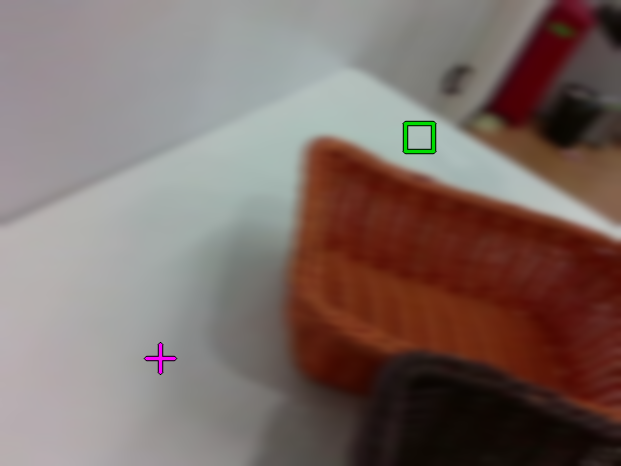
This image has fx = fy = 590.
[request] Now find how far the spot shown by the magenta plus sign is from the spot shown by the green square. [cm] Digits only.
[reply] 45.8
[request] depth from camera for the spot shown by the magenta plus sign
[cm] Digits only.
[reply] 37.0
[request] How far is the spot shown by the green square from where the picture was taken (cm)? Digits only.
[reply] 71.5
